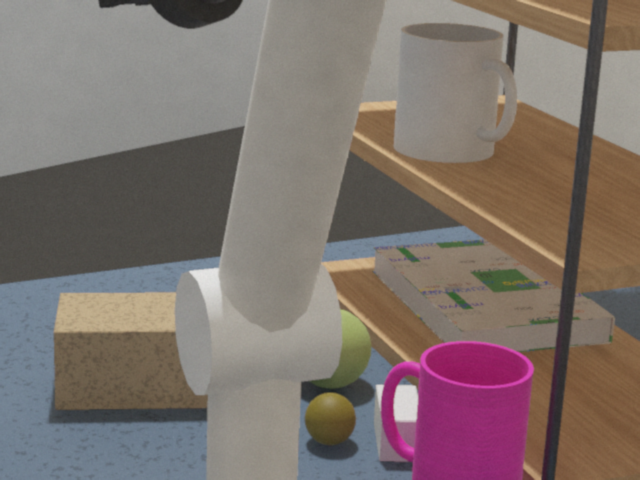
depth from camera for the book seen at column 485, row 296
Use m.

around 1.250 m

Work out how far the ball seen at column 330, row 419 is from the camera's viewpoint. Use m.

around 1.031 m

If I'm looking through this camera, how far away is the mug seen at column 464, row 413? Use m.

around 0.905 m

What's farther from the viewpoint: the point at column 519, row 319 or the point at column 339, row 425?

the point at column 519, row 319

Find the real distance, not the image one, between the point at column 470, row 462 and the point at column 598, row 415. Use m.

around 0.208 m

